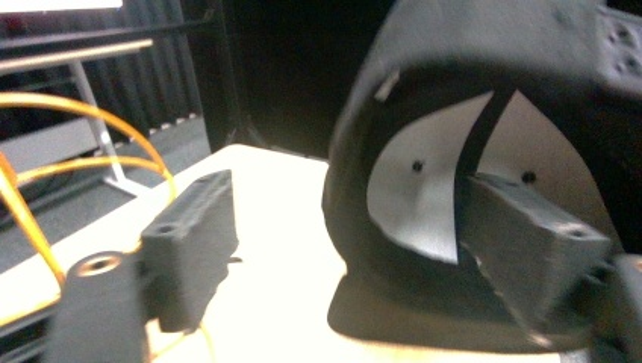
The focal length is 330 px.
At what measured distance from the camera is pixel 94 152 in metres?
1.676

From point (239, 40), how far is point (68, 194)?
125.2 centimetres

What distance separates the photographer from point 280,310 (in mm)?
353

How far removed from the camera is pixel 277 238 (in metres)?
0.458

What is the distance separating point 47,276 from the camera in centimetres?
40.4

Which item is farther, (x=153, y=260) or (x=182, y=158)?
(x=182, y=158)

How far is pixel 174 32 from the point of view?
4.312 feet

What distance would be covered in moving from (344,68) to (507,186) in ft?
3.899

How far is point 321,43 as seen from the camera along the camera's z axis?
3.942ft

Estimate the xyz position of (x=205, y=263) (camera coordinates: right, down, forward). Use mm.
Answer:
(-27, 19, 76)

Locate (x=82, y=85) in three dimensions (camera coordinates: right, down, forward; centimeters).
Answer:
(-111.9, -45.3, 152.8)

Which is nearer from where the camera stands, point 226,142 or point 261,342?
point 261,342

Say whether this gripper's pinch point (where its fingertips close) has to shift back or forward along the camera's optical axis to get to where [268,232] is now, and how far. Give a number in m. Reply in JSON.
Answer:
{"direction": "forward", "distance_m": 0.356}

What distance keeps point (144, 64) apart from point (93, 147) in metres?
0.836

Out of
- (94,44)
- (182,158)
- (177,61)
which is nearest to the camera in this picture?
(94,44)

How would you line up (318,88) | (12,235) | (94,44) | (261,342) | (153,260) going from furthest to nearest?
(12,235), (318,88), (94,44), (261,342), (153,260)

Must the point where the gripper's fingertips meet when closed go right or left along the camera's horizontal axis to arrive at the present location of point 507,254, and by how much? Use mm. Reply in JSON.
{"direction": "right", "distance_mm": 36}

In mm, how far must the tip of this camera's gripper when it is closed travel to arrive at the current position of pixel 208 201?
50

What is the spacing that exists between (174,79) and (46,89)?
84.7cm

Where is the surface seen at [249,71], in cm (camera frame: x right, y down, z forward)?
(-31.9, -48.8, 145.3)

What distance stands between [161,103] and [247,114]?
44.38 inches

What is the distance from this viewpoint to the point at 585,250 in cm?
6.4

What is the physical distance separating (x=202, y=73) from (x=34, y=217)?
1062 millimetres

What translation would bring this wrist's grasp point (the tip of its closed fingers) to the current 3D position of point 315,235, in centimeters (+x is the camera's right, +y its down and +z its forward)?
(-1.7, 6.7, 34.7)

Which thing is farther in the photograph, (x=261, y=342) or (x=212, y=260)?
(x=261, y=342)

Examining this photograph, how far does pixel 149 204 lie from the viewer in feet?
1.753

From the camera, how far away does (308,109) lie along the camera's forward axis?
4.519 feet
